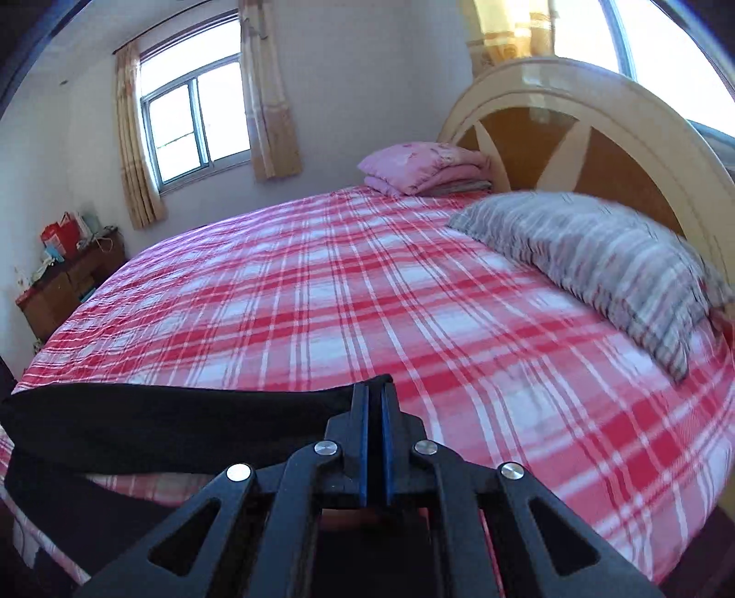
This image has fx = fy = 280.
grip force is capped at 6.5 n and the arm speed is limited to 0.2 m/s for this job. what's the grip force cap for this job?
the grip force is capped at 6.5 n.

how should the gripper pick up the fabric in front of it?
pinch an edge and lift gently

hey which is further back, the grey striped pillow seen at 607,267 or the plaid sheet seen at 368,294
plaid sheet

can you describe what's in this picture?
a gripper is reaching over a bed with a patterned sheet, pillows and a piece of fabric on it, in a bedroom with curtained windows.

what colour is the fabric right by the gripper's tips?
black

